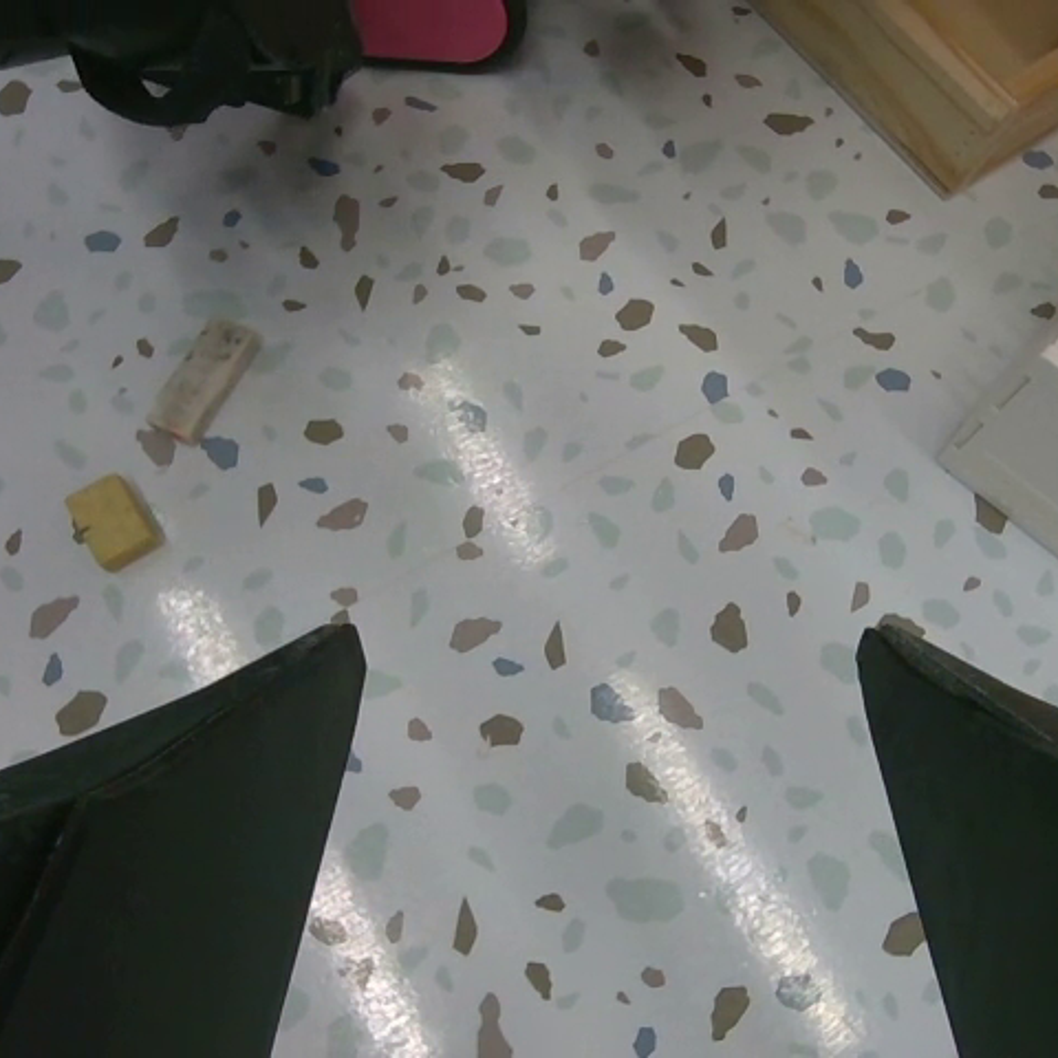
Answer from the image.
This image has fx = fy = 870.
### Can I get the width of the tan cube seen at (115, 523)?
27 millimeters.

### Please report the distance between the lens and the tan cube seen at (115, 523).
331 millimeters.

